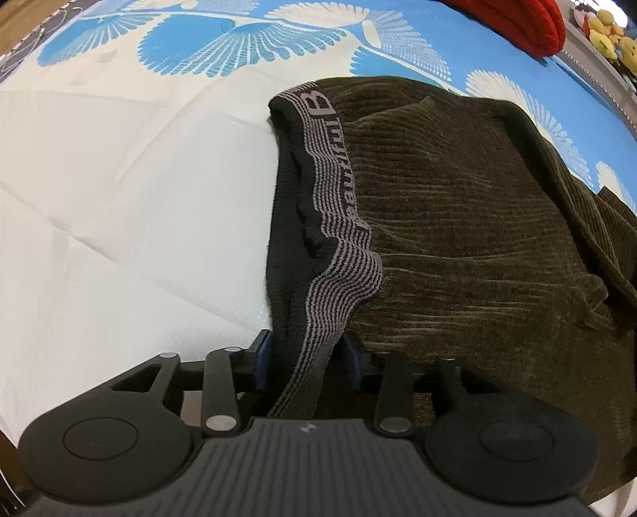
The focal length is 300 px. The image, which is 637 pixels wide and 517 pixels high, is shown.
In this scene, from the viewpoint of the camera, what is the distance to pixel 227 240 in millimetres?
192

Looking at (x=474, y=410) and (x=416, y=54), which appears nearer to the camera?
(x=474, y=410)

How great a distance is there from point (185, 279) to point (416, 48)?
417mm

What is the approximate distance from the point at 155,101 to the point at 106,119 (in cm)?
5.5

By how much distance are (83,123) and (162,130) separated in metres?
0.111

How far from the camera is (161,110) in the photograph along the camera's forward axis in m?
0.224

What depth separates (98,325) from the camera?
0.161 m

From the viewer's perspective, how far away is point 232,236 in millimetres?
194

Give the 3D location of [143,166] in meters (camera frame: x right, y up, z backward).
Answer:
(-0.135, 0.080, -0.203)

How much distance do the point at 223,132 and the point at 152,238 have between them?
106 millimetres

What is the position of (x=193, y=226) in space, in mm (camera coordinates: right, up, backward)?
(-80, 27, -192)

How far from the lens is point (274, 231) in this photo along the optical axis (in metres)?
0.194

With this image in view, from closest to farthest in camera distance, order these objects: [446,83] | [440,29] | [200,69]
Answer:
1. [200,69]
2. [446,83]
3. [440,29]

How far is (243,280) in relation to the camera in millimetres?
185

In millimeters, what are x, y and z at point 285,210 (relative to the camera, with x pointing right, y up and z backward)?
(-16, 36, -194)

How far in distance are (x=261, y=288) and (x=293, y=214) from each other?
0.051m

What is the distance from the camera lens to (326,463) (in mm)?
48

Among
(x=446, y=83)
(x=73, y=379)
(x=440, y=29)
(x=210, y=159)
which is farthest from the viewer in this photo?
(x=440, y=29)

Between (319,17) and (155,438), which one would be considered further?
(319,17)

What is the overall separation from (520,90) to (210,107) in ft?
1.621

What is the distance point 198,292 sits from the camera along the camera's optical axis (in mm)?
178

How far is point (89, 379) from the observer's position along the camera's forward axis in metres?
0.148
